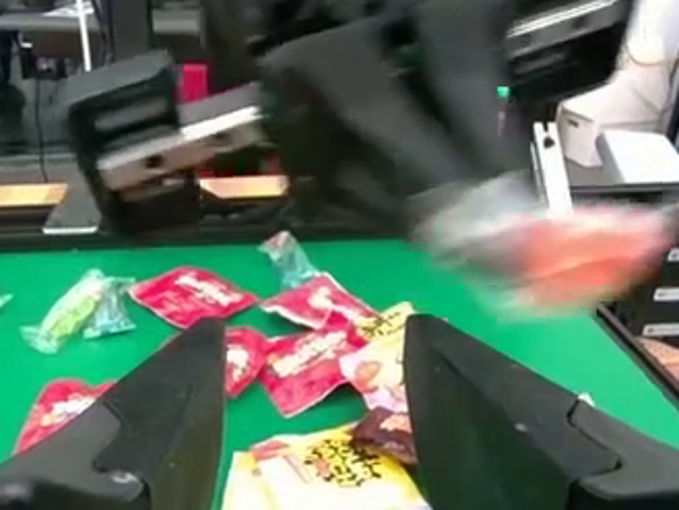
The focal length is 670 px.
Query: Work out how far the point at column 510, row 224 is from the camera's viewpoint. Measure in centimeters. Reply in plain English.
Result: Estimated at 15.3 centimeters.
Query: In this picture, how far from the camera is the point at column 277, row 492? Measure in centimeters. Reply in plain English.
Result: 34.9 centimeters, roughly.
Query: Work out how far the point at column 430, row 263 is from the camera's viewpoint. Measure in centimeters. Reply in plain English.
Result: 60.5 centimeters.
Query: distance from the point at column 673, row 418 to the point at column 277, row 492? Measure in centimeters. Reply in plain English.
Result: My estimate is 25.1 centimeters.
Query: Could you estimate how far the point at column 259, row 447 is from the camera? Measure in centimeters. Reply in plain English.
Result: Estimated at 38.0 centimeters.
